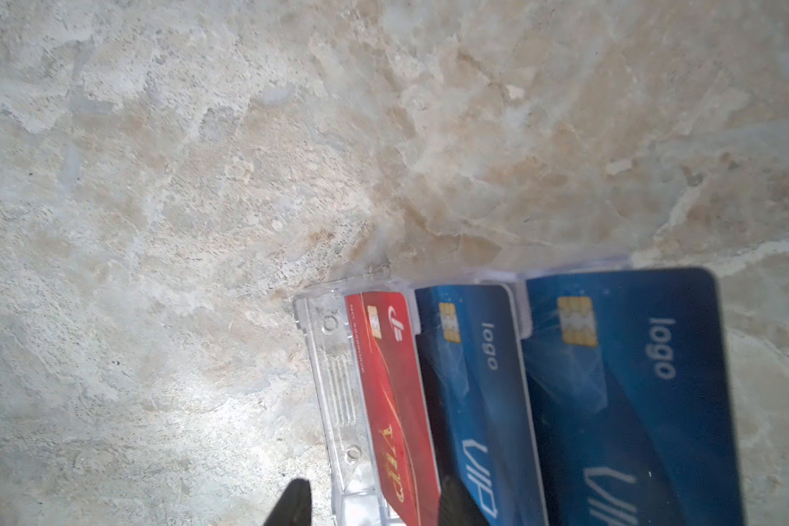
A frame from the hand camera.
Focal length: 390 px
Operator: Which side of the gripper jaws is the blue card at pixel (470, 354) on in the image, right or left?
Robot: right
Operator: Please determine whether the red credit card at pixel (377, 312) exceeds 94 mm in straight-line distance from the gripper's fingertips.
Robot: no
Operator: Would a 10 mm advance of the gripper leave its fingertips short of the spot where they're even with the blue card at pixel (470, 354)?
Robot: yes
